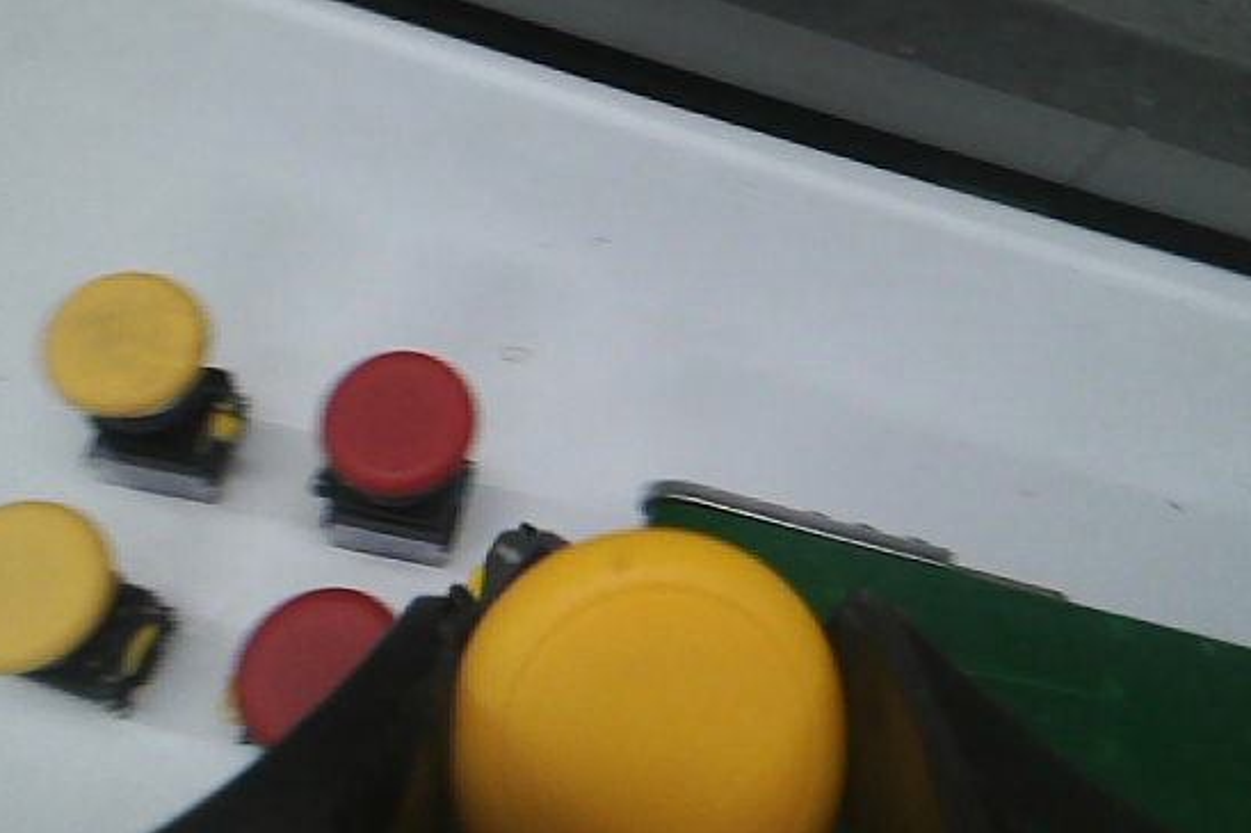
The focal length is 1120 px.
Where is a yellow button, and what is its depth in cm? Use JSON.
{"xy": [651, 720], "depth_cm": 10.6}
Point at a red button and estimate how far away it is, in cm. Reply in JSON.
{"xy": [402, 411], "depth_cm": 27.4}
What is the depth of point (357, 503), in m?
0.30
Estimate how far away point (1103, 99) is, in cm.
36.7
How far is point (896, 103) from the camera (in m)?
0.41
